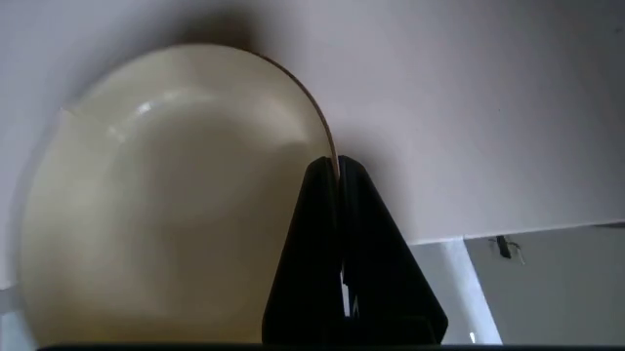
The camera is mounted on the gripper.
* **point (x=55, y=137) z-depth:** 17 centimetres.
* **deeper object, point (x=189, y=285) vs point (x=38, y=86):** Point (x=38, y=86).
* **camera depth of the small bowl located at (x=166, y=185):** 18 centimetres.
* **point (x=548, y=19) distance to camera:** 17 centimetres.
